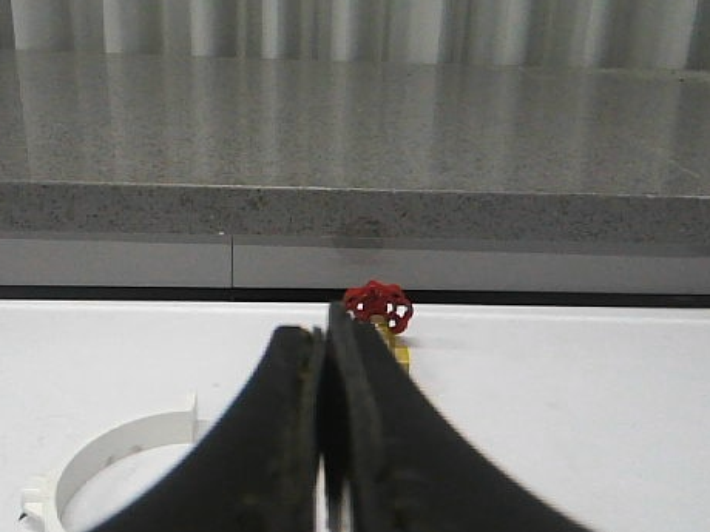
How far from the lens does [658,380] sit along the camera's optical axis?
519 mm

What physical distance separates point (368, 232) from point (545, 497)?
0.232 m

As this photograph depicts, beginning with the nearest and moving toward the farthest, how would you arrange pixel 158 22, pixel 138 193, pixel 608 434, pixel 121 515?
1. pixel 121 515
2. pixel 608 434
3. pixel 138 193
4. pixel 158 22

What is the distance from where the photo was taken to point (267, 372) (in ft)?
0.347

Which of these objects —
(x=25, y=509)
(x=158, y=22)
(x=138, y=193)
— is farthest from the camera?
(x=158, y=22)

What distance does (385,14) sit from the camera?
3.469 ft

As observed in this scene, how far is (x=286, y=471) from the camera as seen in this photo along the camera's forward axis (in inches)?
3.13

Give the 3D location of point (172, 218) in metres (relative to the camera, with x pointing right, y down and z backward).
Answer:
(-0.136, -0.036, -0.558)

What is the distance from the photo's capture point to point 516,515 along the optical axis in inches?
2.80

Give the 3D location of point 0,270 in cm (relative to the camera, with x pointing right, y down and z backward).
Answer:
(-27.5, 0.4, -58.3)

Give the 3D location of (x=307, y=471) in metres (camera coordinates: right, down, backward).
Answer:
(-0.005, 0.021, -0.082)

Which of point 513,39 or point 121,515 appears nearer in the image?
point 121,515

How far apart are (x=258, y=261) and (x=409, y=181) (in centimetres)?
13.4

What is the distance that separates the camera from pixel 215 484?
7.5 centimetres

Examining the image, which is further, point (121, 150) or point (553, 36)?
point (553, 36)

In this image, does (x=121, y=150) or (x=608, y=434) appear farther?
(x=121, y=150)

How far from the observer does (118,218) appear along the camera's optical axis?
0.556 metres

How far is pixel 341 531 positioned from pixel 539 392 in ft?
1.354

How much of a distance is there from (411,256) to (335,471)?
0.481m

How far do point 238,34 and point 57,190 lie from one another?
58.3 cm

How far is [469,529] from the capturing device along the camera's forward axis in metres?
0.068

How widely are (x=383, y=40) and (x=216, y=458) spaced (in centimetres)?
105.2

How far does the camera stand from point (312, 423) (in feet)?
0.310
